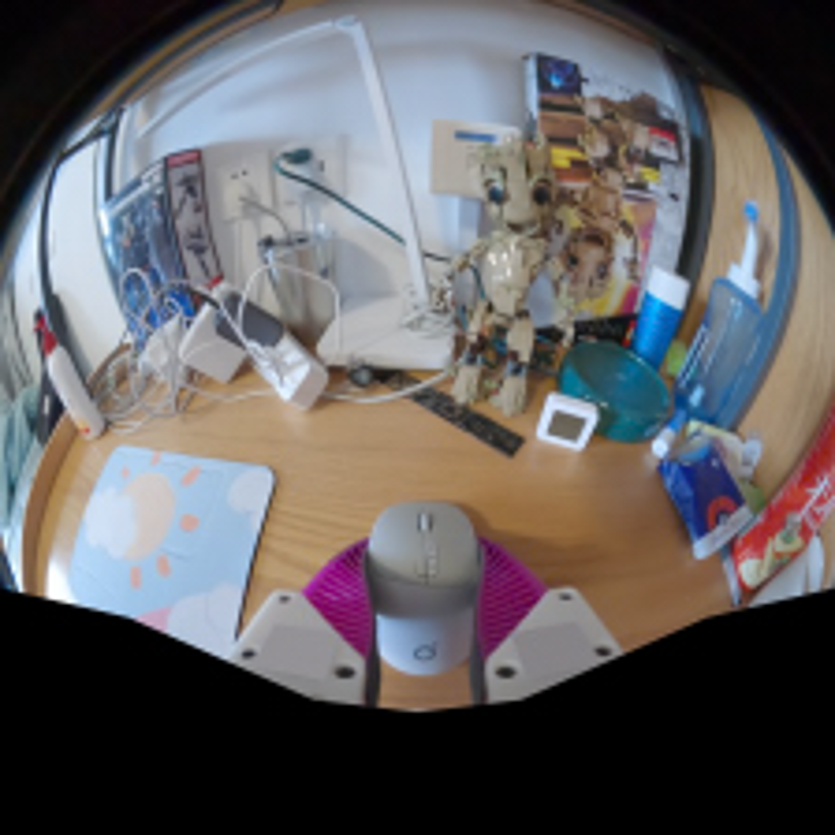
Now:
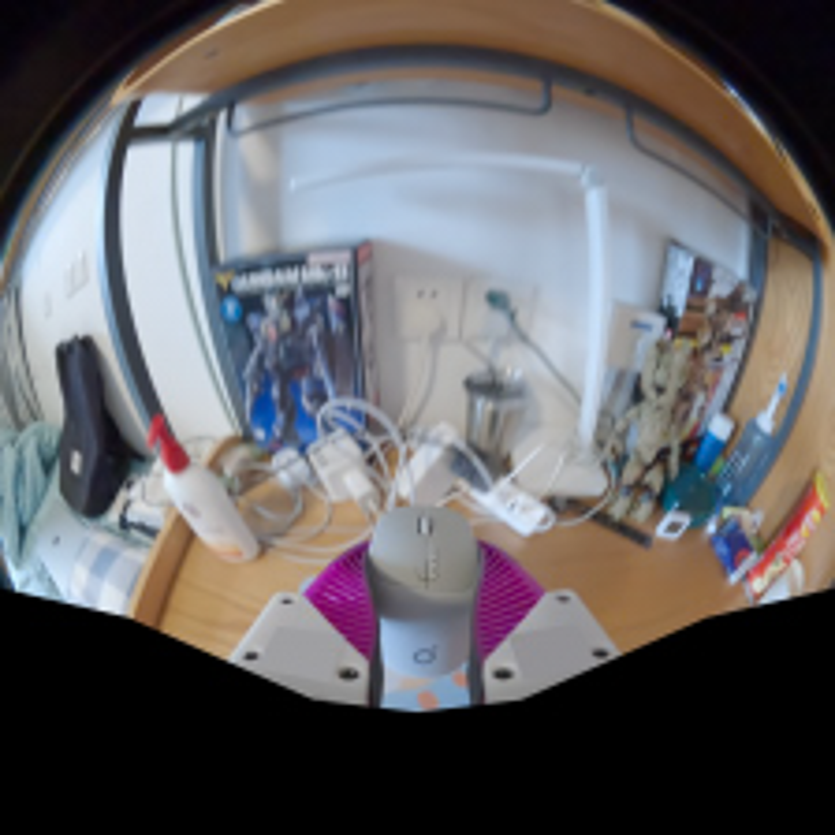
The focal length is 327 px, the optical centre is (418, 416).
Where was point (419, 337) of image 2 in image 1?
[238, 214]
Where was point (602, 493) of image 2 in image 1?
[441, 365]
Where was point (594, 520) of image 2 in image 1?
[417, 399]
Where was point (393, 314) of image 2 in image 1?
[218, 201]
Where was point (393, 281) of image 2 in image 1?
[216, 173]
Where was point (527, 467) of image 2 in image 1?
[341, 333]
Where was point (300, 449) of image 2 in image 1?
hidden
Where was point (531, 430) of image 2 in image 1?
[375, 299]
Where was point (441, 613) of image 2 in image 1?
moved
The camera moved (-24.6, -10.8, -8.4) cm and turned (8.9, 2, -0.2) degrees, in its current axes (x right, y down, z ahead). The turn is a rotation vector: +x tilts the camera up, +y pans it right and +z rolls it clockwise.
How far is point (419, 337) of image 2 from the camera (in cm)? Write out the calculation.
Match in image 1: (238, 214)
Lens distortion: too large to triangulate
Depth: about 42.5 cm
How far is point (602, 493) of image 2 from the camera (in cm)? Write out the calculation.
Match in image 1: (441, 365)
Lens distortion: too large to triangulate
Depth: about 40.2 cm
